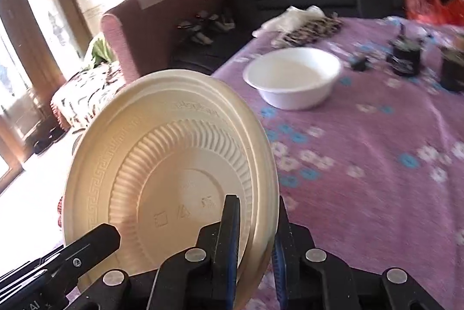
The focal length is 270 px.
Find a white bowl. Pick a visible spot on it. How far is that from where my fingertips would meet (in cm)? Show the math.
Where the fingertips would meet: at (251, 207), depth: about 12.9 cm
White bowl: at (293, 77), depth: about 45.0 cm
Forward = object depth - fingertip depth = 45.0 - 12.9 = 32.1 cm
Right of the fingertips: about 7.5 cm
Down from the fingertips: about -13.3 cm
Straight-line distance = sqrt(forward^2 + right^2 + down^2) = sqrt(32.1^2 + 7.5^2 + (-13.3)^2) = 35.5 cm
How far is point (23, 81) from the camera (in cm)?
208.9
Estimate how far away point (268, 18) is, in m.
1.527
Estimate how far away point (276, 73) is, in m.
0.445
